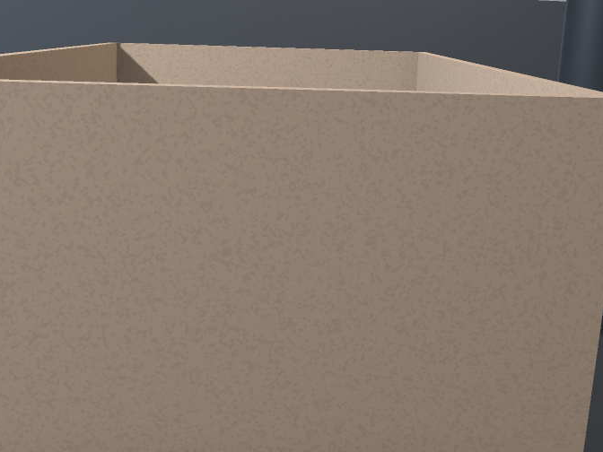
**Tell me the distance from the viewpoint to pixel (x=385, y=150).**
36.3 cm, roughly.

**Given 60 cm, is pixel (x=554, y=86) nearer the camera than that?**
Yes

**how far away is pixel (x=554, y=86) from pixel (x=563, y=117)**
Roughly 8.5 cm.

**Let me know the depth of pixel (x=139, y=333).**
Depth: 38.8 cm.

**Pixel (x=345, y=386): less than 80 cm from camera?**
Yes

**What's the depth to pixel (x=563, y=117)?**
Its depth is about 35.9 cm.

